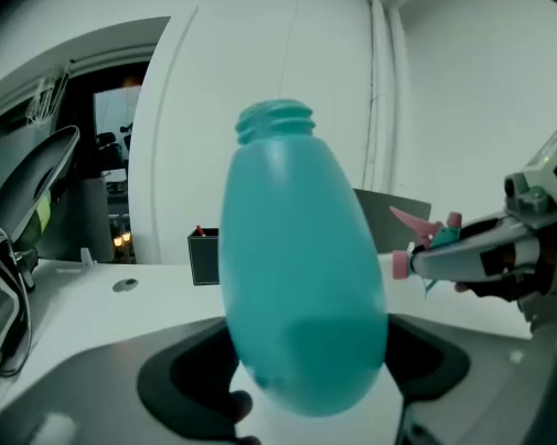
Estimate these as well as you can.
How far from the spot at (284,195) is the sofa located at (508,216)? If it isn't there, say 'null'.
null

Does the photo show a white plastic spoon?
no

Depth to the spot at (335,204), please.
Somewhere near 5.1 centimeters.

The spot at (362,121) is how far from the camera?
72.5 centimeters from the camera.

